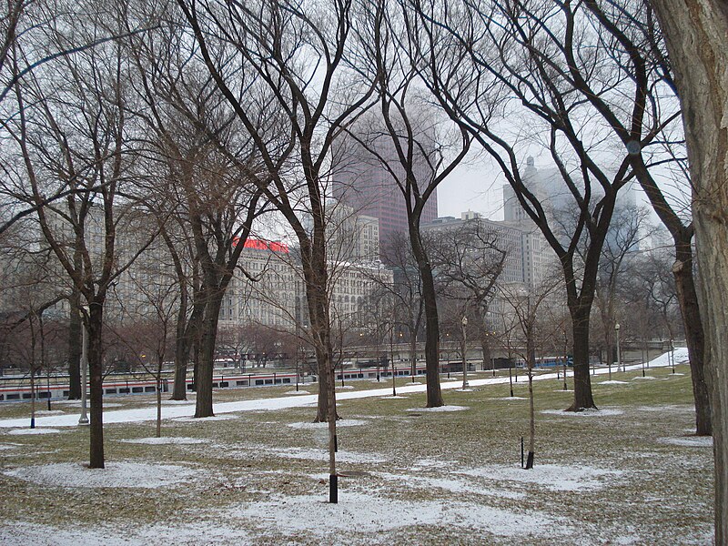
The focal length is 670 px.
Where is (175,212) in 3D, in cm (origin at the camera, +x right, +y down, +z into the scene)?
(-285, -91, 1008)

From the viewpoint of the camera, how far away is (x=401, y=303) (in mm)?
50531

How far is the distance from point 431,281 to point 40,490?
51.0ft

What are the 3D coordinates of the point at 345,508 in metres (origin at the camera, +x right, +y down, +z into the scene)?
(-0.23, 2.96, 8.42)

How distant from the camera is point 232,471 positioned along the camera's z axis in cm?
1134

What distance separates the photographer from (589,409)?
67.2 ft

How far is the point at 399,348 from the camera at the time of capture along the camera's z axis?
6538cm

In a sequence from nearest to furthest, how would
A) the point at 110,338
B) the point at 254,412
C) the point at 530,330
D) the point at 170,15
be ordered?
1. the point at 530,330
2. the point at 170,15
3. the point at 254,412
4. the point at 110,338

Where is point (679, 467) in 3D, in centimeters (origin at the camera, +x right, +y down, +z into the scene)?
(520, 320, 1102)

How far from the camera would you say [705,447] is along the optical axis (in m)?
13.0

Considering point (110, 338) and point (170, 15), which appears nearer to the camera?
point (170, 15)

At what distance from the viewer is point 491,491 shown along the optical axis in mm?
9391

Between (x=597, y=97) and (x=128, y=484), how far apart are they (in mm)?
12393

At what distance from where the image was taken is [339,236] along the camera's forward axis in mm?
13805

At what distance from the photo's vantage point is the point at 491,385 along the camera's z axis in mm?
36812

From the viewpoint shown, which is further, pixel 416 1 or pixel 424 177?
pixel 424 177

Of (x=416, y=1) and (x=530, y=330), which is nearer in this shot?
(x=530, y=330)

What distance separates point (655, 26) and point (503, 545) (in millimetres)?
11080

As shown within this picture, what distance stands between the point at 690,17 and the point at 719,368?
2.39m

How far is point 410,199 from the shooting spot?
2366 centimetres

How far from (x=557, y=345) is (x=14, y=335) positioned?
84.7 ft

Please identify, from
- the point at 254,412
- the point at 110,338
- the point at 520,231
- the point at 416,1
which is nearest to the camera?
the point at 416,1

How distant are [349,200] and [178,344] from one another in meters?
12.7
